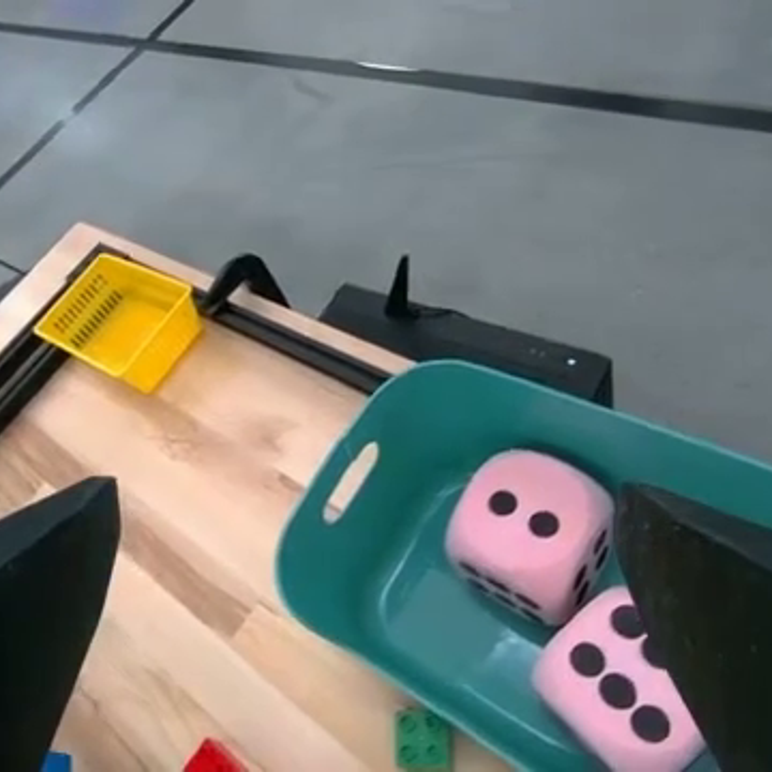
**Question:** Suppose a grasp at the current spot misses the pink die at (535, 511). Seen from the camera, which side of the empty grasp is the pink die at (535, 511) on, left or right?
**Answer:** right

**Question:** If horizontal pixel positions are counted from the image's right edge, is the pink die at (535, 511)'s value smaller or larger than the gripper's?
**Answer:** smaller

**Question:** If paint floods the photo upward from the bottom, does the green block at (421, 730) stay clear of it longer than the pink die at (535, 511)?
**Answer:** no

